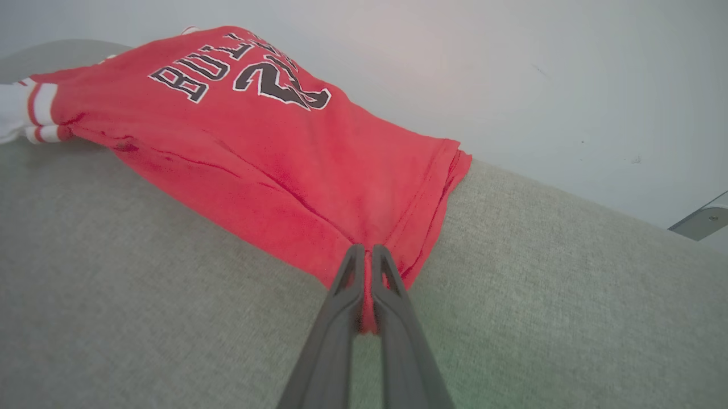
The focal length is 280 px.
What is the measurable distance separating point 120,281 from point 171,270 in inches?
1.10

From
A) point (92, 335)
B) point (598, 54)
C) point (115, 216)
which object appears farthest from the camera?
point (598, 54)

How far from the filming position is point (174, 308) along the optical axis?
154mm

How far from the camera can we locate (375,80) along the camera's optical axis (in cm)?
35.3

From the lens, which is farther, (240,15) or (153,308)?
(240,15)

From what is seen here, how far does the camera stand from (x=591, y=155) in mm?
321

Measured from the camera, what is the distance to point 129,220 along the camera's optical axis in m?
0.184

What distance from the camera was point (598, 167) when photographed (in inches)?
12.88

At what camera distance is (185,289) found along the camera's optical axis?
0.528ft

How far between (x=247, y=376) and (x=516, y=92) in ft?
1.138

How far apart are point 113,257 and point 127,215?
1.22 inches

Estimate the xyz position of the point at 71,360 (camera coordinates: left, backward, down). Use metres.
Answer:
(0.148, -0.135, 0.079)

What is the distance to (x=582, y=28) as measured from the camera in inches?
9.51

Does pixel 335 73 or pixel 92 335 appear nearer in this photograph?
pixel 92 335

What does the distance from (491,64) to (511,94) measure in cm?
4.1

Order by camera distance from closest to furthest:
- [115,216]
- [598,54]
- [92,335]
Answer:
1. [92,335]
2. [115,216]
3. [598,54]

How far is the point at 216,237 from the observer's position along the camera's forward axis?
183 mm

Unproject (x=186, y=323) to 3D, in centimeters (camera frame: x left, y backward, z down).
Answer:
(9.5, -15.0, 6.4)

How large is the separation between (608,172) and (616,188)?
0.096 feet

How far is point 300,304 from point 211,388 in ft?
0.184

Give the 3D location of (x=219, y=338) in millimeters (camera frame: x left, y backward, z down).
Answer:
(75, -147, 70)

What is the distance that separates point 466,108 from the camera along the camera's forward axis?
33.7 centimetres

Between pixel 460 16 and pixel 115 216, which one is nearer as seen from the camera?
pixel 115 216
